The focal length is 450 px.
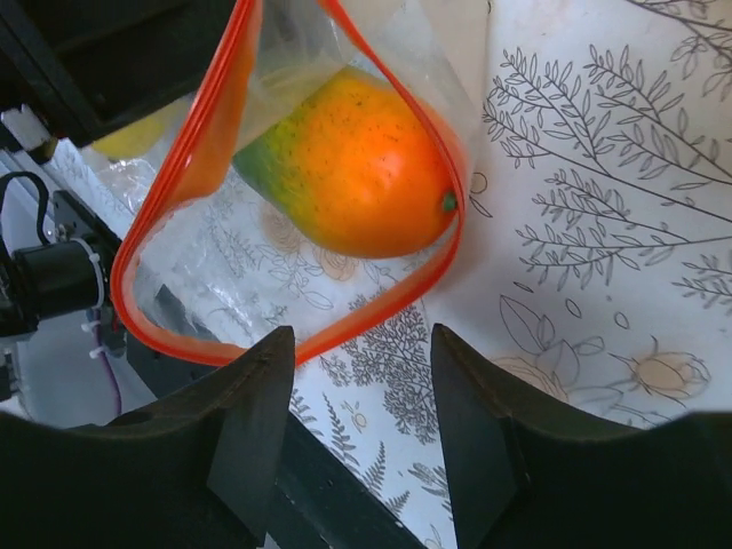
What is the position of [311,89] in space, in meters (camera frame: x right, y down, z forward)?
(-0.016, -0.057, 0.134)

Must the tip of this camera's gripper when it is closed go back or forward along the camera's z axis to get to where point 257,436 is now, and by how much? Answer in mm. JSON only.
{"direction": "back", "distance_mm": 49}

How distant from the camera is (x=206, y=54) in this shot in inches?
5.79

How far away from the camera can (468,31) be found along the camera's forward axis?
158mm

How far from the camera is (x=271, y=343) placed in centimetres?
12.5

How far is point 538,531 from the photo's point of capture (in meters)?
0.064

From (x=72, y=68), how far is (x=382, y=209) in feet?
0.312

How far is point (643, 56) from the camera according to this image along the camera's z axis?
12.8 cm

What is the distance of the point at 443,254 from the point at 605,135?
7.1 centimetres

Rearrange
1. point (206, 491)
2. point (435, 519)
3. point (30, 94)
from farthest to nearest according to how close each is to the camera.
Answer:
point (435, 519)
point (30, 94)
point (206, 491)

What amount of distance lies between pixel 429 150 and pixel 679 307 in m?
0.091

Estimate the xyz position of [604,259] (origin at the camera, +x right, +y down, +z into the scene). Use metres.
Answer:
(0.079, -0.007, 0.147)

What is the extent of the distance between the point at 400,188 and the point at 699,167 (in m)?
0.085

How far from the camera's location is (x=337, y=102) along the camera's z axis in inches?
5.23

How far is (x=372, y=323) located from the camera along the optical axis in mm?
208

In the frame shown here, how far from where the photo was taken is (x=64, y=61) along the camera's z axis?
0.121 meters

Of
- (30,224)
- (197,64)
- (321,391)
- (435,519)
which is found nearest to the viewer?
(197,64)

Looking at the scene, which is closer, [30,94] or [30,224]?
[30,94]

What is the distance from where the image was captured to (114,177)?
0.348 meters

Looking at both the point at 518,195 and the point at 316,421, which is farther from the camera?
the point at 316,421

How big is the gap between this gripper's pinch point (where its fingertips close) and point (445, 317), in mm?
55

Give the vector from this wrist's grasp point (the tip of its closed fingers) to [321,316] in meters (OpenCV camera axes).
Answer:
(-0.022, 0.000, 0.091)

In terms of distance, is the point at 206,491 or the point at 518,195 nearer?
the point at 206,491

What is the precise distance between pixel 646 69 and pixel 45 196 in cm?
44.5

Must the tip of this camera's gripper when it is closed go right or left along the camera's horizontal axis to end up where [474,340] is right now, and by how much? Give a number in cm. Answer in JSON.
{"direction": "right", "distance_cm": 4.6}

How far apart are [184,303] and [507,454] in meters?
0.305

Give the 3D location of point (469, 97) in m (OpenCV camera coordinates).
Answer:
(0.037, -0.066, 0.163)
